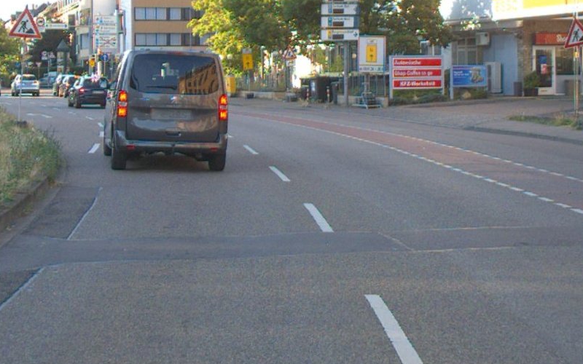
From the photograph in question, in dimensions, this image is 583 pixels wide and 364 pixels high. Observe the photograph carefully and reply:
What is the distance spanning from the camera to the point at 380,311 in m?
7.72

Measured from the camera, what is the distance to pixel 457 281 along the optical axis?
9.10 m

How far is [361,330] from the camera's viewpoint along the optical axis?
720 cm

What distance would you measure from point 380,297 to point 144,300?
1.63 meters

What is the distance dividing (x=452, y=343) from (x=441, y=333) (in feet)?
0.58

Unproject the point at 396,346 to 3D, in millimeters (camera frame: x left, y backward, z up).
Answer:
(-594, -6818, -889)

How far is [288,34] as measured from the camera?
70.4 m

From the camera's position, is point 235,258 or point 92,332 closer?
point 92,332

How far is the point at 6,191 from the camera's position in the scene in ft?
41.2

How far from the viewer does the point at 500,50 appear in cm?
5612

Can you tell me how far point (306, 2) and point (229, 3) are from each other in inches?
587

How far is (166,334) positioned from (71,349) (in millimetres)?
559

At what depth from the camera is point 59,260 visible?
9570mm

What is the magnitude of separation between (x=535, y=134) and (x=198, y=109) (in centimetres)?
1376

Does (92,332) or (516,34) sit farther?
(516,34)

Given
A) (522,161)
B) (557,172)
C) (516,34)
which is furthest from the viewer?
(516,34)

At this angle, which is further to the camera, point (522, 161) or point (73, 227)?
point (522, 161)

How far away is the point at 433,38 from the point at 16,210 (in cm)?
4476

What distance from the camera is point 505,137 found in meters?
28.2

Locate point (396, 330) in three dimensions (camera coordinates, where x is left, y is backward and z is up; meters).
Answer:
(-0.63, -7.19, -0.85)

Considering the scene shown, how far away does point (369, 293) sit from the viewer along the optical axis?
27.6 feet

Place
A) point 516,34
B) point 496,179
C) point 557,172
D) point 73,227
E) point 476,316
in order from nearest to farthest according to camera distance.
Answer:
point 476,316 < point 73,227 < point 496,179 < point 557,172 < point 516,34

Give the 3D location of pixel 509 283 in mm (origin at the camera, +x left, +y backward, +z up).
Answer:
(-1630, -8928, -717)
